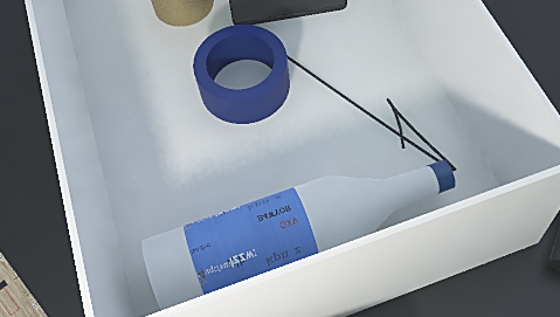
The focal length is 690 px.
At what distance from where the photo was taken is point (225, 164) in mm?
749

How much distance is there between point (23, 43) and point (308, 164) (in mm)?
396

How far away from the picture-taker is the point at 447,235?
566 millimetres

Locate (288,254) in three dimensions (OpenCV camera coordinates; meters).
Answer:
(0.008, 0.087, 0.630)

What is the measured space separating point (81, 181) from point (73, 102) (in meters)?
0.126

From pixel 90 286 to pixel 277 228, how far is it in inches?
6.91

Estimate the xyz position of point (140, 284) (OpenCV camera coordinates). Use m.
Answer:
(-0.137, 0.124, 0.691)

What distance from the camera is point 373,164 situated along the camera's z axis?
73.6 centimetres

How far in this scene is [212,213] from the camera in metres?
0.722

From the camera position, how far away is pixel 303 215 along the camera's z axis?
2.070 ft

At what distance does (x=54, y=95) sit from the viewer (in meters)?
0.624

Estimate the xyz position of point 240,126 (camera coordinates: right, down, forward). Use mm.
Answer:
(-44, -35, 771)

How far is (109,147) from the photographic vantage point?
0.770m

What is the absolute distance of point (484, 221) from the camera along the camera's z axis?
0.570m

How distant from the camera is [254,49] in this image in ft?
2.610
